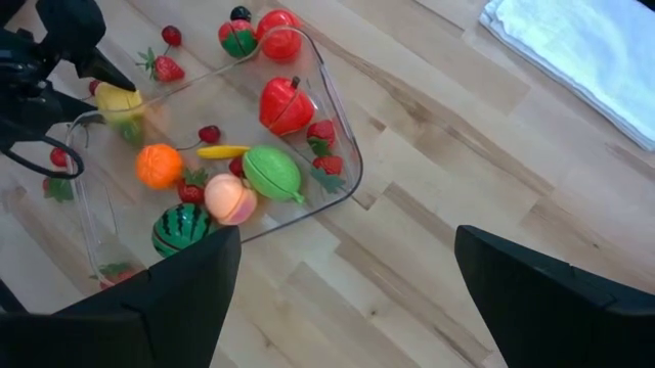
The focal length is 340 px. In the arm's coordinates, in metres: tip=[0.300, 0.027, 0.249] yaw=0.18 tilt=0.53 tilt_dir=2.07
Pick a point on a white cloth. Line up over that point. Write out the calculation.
White cloth: at (585, 39)
Going straight down, the gripper lands at: (379, 234)
Error right in the picture ≈ 0.222 m
Error up in the picture ≈ 0.208 m
Picture right, in the arm's axes = (cos(yaw), sin(yaw)) = (cos(0.18), sin(0.18)) = (0.984, 0.179)
Picture up, in the arm's axes = (-sin(yaw), cos(yaw)) = (-0.179, 0.984)
Move = error right * picture right + error up * picture up = 0.222 * (0.984, 0.179) + 0.208 * (-0.179, 0.984) = (0.181, 0.244) m
Goal = tip + move = (0.300, 0.027) + (0.181, 0.244) = (0.481, 0.271) m
Length of the move = sqrt(0.181^2 + 0.244^2) = 0.304 m
Lined up to begin with (within 0.02 m)? 0.304 >= 0.02, so no
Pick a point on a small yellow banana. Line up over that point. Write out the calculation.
Small yellow banana: at (219, 152)
Going straight down, the gripper lands at: (379, 234)
Error right in the picture ≈ -0.176 m
Error up in the picture ≈ 0.091 m
Picture right, in the arm's axes = (cos(yaw), sin(yaw)) = (cos(0.18), sin(0.18)) = (0.984, 0.179)
Picture up, in the arm's axes = (-sin(yaw), cos(yaw)) = (-0.179, 0.984)
Move = error right * picture right + error up * picture up = -0.176 * (0.984, 0.179) + 0.091 * (-0.179, 0.984) = (-0.189, 0.058) m
Goal = tip + move = (0.300, 0.027) + (-0.189, 0.058) = (0.111, 0.085) m
Length of the move = sqrt((-0.189)^2 + 0.058^2) = 0.198 m
Lined up to begin with (within 0.02 m)? 0.198 >= 0.02, so no
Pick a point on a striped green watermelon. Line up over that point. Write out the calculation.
Striped green watermelon: at (185, 224)
Going straight down, the gripper lands at: (379, 234)
Error right in the picture ≈ -0.190 m
Error up in the picture ≈ 0.010 m
Picture right, in the arm's axes = (cos(yaw), sin(yaw)) = (cos(0.18), sin(0.18)) = (0.984, 0.179)
Picture up, in the arm's axes = (-sin(yaw), cos(yaw)) = (-0.179, 0.984)
Move = error right * picture right + error up * picture up = -0.190 * (0.984, 0.179) + 0.010 * (-0.179, 0.984) = (-0.189, -0.024) m
Goal = tip + move = (0.300, 0.027) + (-0.189, -0.024) = (0.111, 0.003) m
Length of the move = sqrt((-0.189)^2 + (-0.024)^2) = 0.191 m
Lined up to begin with (within 0.02 m)? 0.191 >= 0.02, so no
